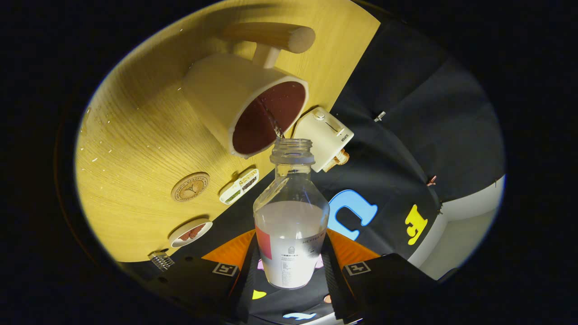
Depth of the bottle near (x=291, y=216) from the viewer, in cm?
9 centimeters
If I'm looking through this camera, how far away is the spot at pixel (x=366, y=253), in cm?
8 centimeters
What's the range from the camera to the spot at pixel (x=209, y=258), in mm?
71 millimeters
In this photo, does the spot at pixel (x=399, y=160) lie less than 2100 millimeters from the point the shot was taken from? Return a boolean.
true
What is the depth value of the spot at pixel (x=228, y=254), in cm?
8 centimeters
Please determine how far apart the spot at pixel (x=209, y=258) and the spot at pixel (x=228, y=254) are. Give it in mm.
16 millimeters
